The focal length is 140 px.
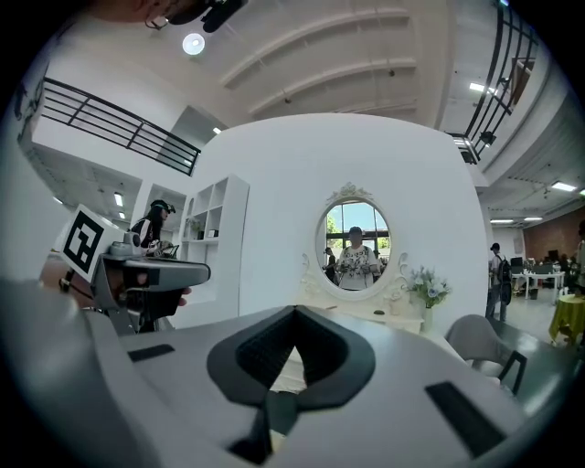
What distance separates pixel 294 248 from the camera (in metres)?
0.949

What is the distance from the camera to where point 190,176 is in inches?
97.76

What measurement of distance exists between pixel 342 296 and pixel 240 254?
940 mm

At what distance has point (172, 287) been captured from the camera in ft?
0.368

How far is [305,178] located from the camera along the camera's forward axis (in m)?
1.013

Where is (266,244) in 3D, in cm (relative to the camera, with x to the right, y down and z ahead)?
(-22.2, 6.4, 108.6)

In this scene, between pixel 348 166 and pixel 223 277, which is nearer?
pixel 348 166

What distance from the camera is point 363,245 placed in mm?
762

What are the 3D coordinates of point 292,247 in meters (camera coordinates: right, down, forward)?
(-0.016, 0.075, 0.959)

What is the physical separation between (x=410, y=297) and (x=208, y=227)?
1.632 meters

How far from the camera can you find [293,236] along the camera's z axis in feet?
3.177

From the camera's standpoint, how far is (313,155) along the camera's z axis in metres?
1.026

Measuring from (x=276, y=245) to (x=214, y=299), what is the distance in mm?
697

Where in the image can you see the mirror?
(353, 249)

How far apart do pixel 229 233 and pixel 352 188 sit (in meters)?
1.044

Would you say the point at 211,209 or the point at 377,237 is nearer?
the point at 377,237

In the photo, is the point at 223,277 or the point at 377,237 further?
the point at 223,277

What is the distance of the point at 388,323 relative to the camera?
507 mm
